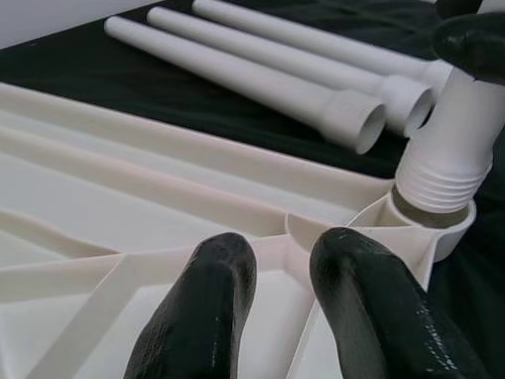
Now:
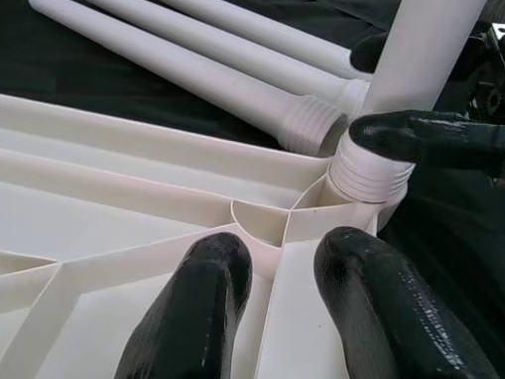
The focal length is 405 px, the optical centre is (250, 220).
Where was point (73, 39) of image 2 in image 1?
[141, 56]
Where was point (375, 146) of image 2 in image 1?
moved
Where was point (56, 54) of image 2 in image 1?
[126, 69]
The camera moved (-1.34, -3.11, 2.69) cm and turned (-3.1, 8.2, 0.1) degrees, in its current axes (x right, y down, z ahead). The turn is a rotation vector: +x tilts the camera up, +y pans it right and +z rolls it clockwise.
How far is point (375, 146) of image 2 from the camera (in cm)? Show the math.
In image 1: it moved, so can't triangulate
Estimated depth ≈ 19.4 cm
